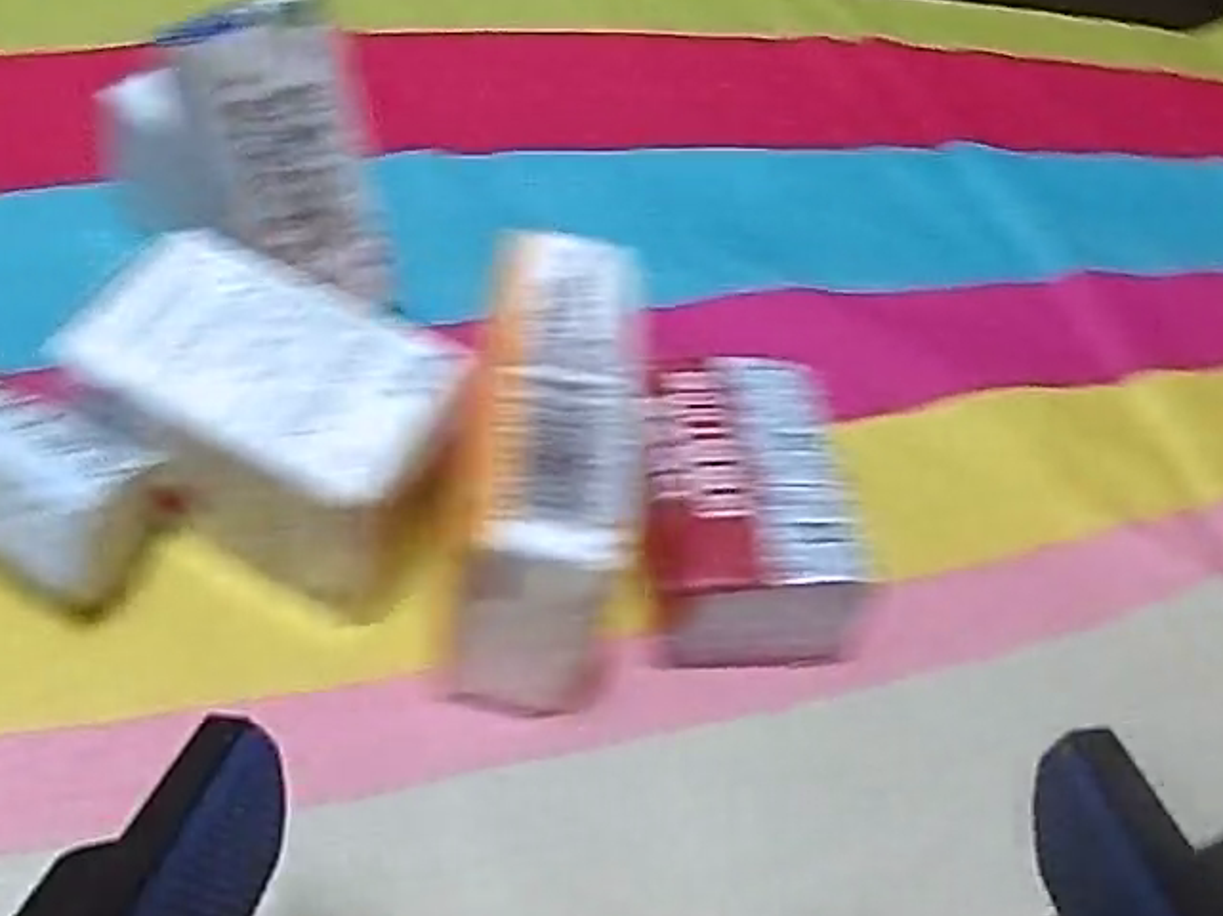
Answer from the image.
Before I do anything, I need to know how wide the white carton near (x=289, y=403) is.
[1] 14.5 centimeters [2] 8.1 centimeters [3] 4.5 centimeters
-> [3] 4.5 centimeters
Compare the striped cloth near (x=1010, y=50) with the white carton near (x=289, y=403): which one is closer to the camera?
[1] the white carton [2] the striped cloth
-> [1] the white carton
